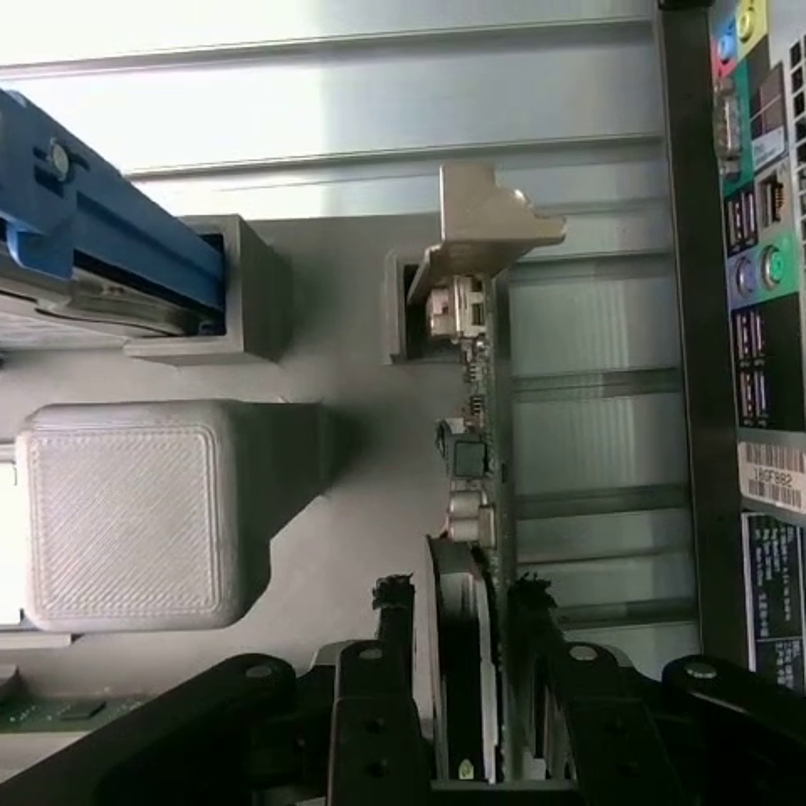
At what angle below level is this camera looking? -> 89 deg
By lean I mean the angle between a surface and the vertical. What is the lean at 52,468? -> 85 deg
